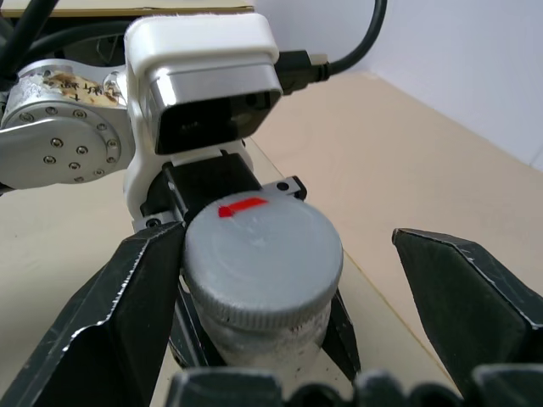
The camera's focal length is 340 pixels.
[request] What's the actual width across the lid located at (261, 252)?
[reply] 4.5cm
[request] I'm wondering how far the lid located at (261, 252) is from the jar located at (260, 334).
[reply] 2.2cm
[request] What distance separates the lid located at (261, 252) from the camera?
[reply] 9.6cm
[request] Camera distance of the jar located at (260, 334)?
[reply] 8.7cm
